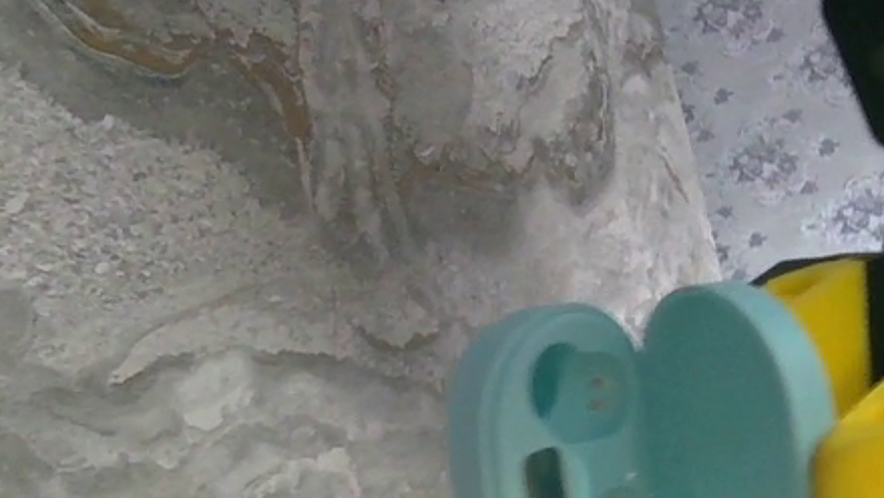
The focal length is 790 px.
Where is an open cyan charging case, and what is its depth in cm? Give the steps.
Position in the image: (716, 444)
Opposite edges: (450, 470), (809, 456)
Span in the image = √((809 − 450)² + (470 − 456)²) = 359 px
True span ≈ 5.4 cm
Depth = focal length × true span / span in the image = 790 × 5.4 / 359 = 11.9 cm
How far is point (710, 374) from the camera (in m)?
0.126
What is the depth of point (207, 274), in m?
0.189
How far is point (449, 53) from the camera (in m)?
0.298
